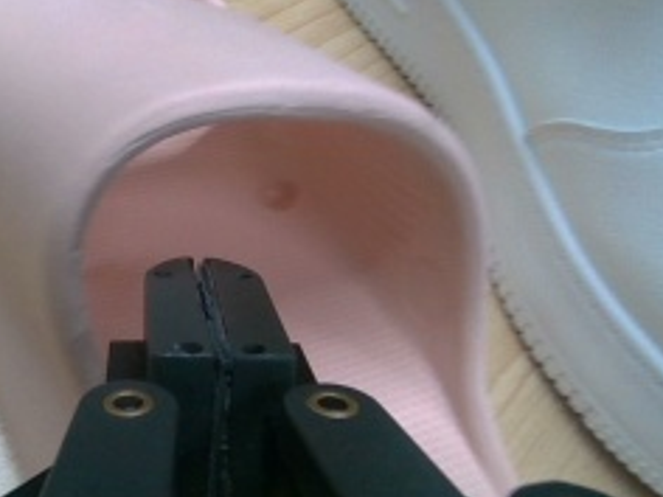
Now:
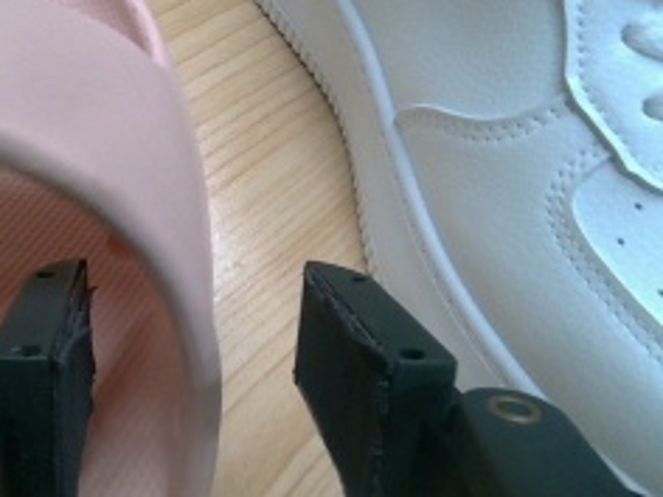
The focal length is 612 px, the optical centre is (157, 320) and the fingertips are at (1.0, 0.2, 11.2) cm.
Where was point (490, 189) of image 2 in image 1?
[639, 197]
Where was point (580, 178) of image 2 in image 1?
out of view
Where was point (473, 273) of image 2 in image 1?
[620, 279]
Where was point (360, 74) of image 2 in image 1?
[484, 93]
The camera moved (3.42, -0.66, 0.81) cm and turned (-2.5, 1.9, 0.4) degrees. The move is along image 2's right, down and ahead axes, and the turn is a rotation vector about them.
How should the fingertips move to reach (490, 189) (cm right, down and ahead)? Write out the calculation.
In image 1: (639, 197)
Lens distortion: small
Without the rotation = (639, 197) rotated by (2.5, -1.9, -0.4) degrees = (610, 169)
Disparity in x = 610 - 490 = 120 px
Pixels from centre = 610 - 157 = 453 px
Depth = (focal length · move right - pixels from centre · move ahead) / disparity = (612 · 3.42 - 453 · 0.81) / 120 = (2093.04 - 366.93) / 120 = 1726.11 / 120 = 14.4 cm
Right of the camera = (x - centre x) · depth / focal length = (490 - 157) · 14.4 / 612 = 7.8 cm
Down from the camera = (y - centre y) · depth / focal length = (189 - 320) · 14.4 / 612 = -3.1 cm
From the fingertips = (right, down, depth) - fingertips = (7.8, -3.1, 14.4) - (1.0, 0.2, 11.2) = (6.8, -3.3, 3.2) cm
Between the fingers? no
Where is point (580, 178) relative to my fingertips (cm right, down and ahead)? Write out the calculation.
In image 1: out of view, so can't triangulate
Estimated depth ≈ 12.6 cm
Right of the camera = (x - centre x) · depth / focal length = (580 - 157) · 12.6 / 612 = 8.7 cm
Down from the camera = (y - centre y) · depth / focal length = (178 - 320) · 12.6 / 612 = -2.9 cm
From the fingertips = (right, down, depth) - fingertips = (8.7, -2.9, 12.6) - (1.0, 0.2, 11.2) = (7.7, -3.1, 1.4) cm
Between the fingers? no
